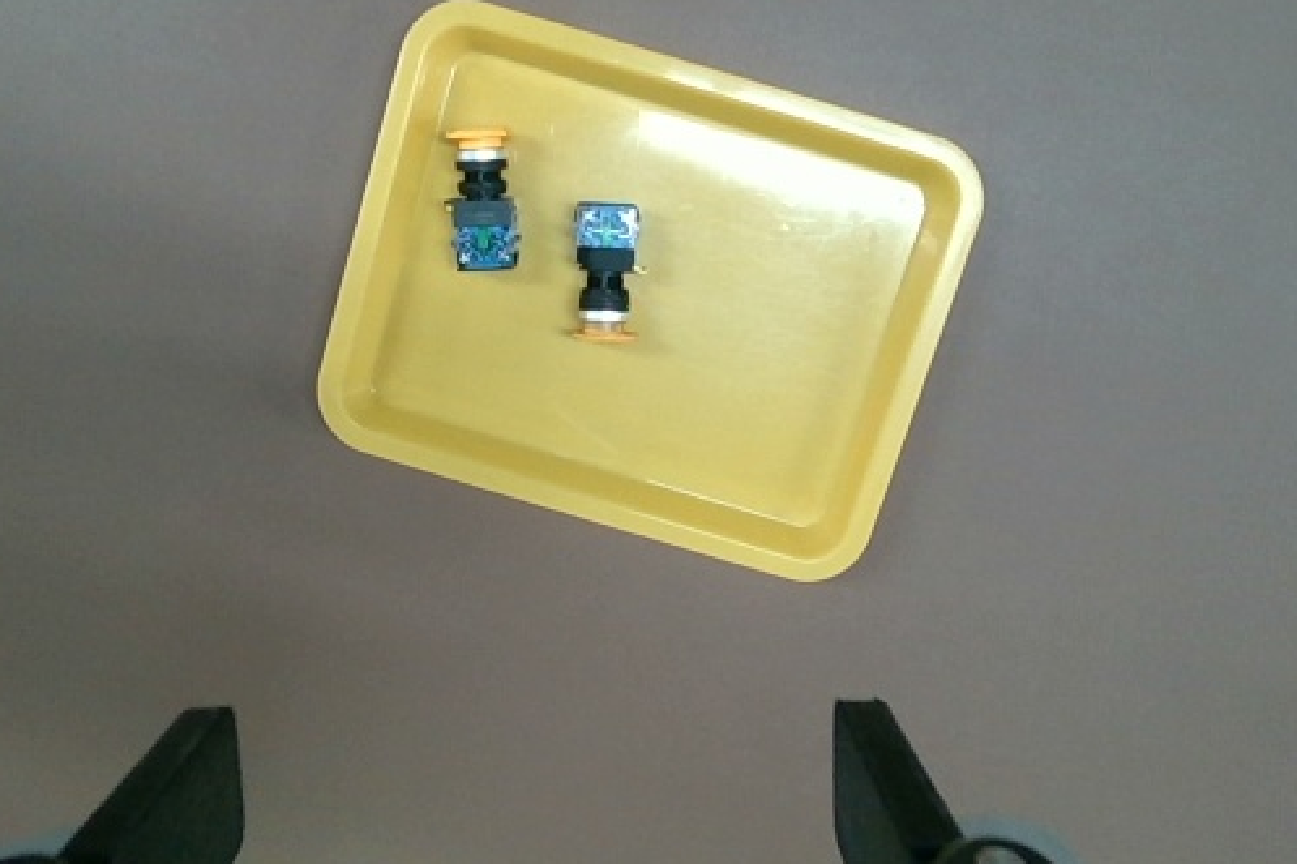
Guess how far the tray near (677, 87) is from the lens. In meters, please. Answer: 0.556 meters
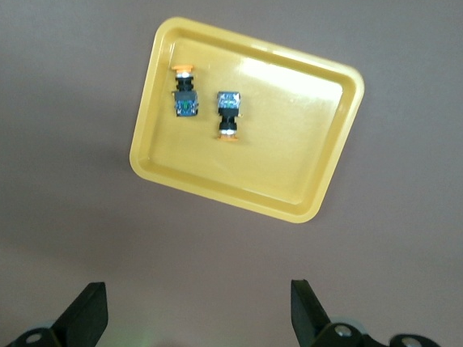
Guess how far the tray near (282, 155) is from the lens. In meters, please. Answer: 0.535 meters
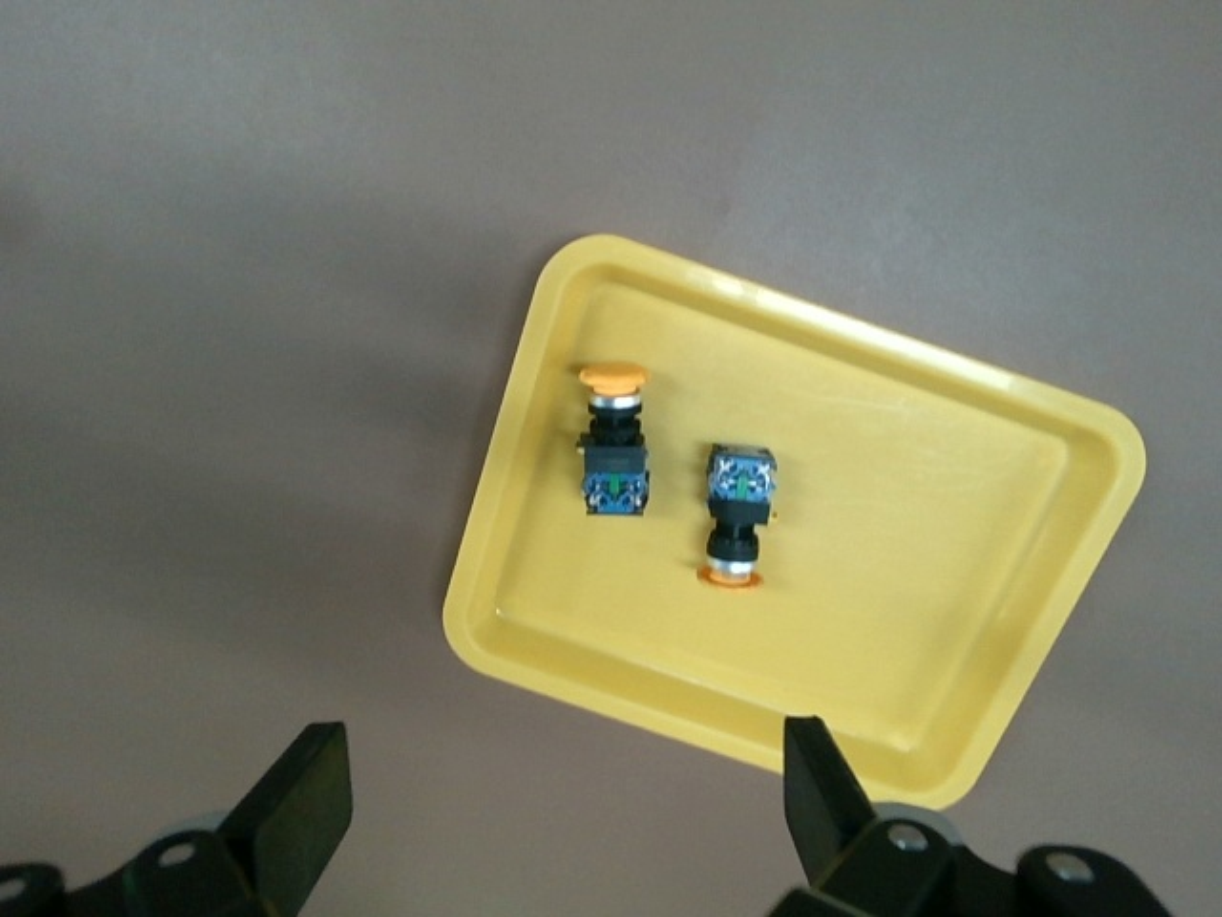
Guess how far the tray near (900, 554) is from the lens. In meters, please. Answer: 0.431 meters
